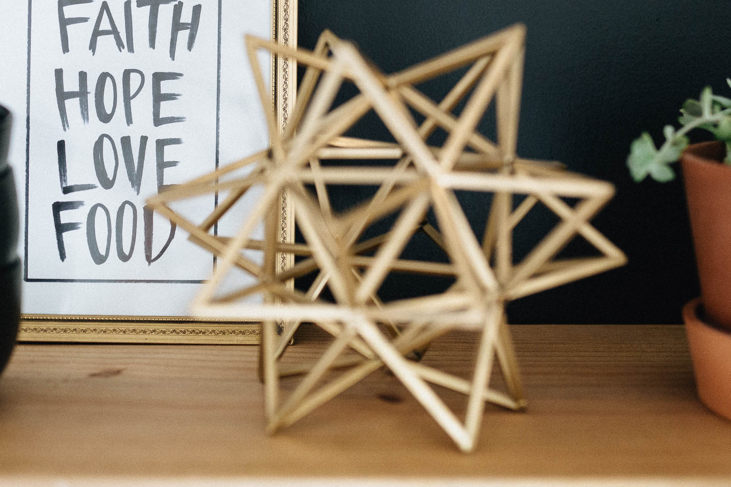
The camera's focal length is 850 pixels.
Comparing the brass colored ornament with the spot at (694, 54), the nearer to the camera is the brass colored ornament.
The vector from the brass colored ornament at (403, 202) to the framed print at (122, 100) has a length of 9.0 inches.
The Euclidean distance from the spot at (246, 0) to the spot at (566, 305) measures 12.5 inches.
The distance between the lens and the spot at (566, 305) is 24.7 inches.
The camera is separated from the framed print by 22.7 inches.
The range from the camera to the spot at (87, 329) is 22.2 inches.
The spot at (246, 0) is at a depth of 22.7 inches.
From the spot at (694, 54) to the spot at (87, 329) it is 18.3 inches.
